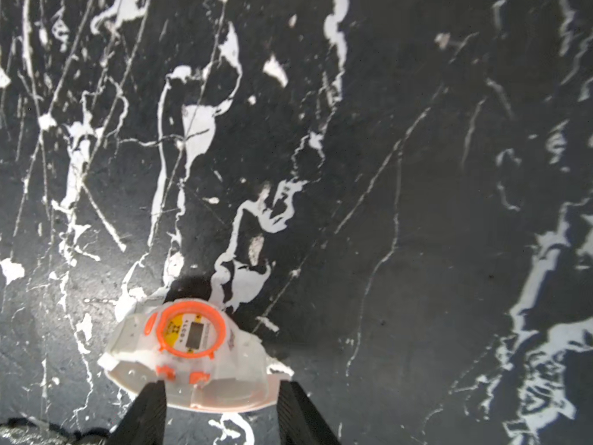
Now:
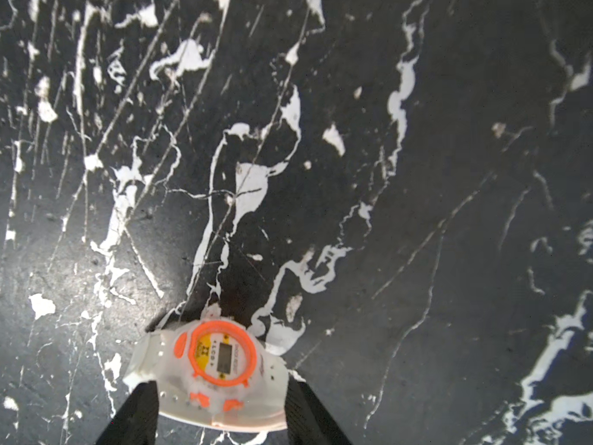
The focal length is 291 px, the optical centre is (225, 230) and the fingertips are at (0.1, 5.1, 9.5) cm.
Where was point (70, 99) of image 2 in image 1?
[20, 63]
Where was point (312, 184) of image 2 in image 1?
[258, 119]
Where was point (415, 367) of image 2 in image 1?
[391, 304]
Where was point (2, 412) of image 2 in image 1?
out of view
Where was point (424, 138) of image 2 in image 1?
[366, 58]
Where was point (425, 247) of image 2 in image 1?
[383, 172]
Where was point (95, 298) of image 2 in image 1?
[60, 258]
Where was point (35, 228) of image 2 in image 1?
out of view
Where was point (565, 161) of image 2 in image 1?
[519, 65]
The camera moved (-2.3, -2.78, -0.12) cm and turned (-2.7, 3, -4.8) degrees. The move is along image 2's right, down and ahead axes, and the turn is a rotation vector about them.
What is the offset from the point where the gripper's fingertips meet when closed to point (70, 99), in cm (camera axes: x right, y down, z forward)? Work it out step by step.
Same point in image 1: (20, 63)
Lens distortion: small
With the camera's turn undone = (20, 63) rotated by (2.7, -3, 4.8) degrees = (6, 19)
Disparity in y = 19 − 99 = -80 px
Pixels from centre = 19 − 230 = -211 px
Depth = (focal length × move down − pixels from centre × move ahead) / disparity = (291 × (-2.78) − (-211) × (-0.12)) / (-80) = (-808.98 − 25.32) / (-80) = -834.3 / (-80) = 10.4 cm
Right of the camera ≈ -5.6 cm
Down from the camera ≈ -4.4 cm
Offset = (right, down, depth) − fingertips = (-5.6, -4.4, 10.4) − (0.1, 5.1, 9.5) = (-5.7, -9.5, 0.9) cm
Between the fingers? no
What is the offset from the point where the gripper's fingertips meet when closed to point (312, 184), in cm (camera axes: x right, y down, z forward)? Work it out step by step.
Same point in image 1: (258, 119)
Lens distortion: small
With the camera's turn undone = (258, 119) rotated by (2.7, -3, 4.8) degrees = (253, 106)
Disparity in y = 106 − 184 = -78 px
Pixels from centre = 106 − 230 = -124 px
Depth = (focal length × move down − pixels from centre × move ahead) / disparity = (291 × (-2.78) − (-124) × (-0.12)) / (-78) = (-808.98 − 14.88) / (-78) = -823.86 / (-78) = 10.6 cm
Right of the camera = (x − centre x) × depth / focal length = (312 − 225) × 10.6 / 291 = 3.2 cm
Down from the camera = (y − centre y) × depth / focal length = (184 − 230) × 10.6 / 291 = -1.7 cm
Offset = (right, down, depth) − fingertips = (3.2, -1.7, 10.6) − (0.1, 5.1, 9.5) = (3.1, -6.8, 1.1) cm
Between the fingers? no
